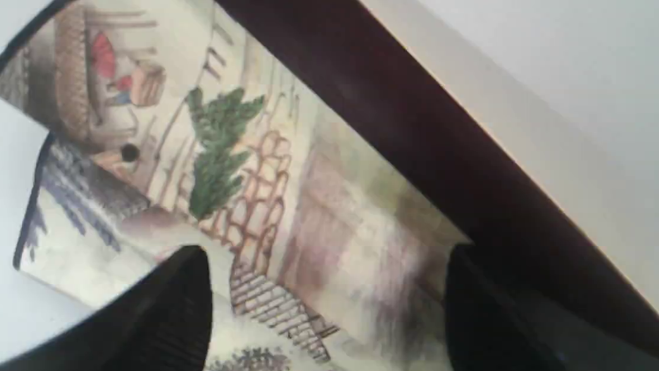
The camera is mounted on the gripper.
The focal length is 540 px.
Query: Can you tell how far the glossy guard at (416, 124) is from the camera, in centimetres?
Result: 12.2 centimetres
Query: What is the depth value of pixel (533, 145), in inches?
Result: 4.6 inches
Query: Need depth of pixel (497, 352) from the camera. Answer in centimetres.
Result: 9.3 centimetres
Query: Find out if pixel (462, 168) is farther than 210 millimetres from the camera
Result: no
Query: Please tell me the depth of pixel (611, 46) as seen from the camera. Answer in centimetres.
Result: 10.4 centimetres
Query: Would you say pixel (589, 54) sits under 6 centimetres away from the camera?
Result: no
